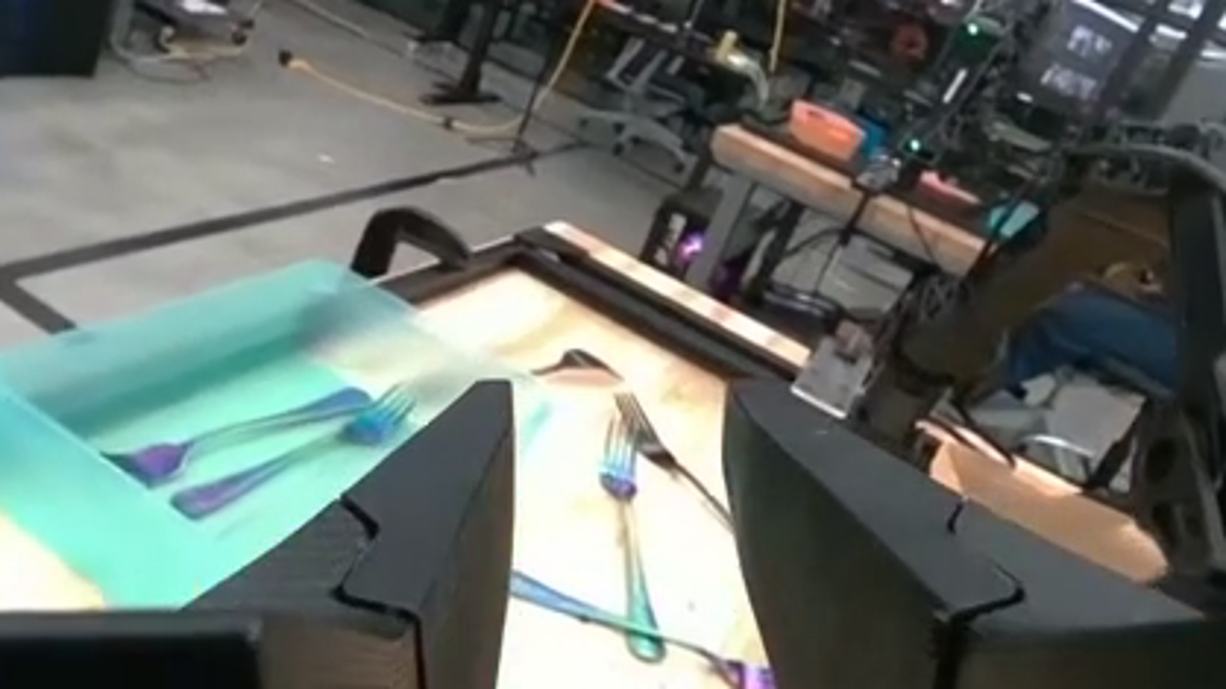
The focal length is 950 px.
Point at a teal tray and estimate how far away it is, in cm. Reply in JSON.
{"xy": [297, 335], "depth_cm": 60.1}
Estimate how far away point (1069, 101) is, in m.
2.956
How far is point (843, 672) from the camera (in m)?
0.075
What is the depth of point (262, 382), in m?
0.563
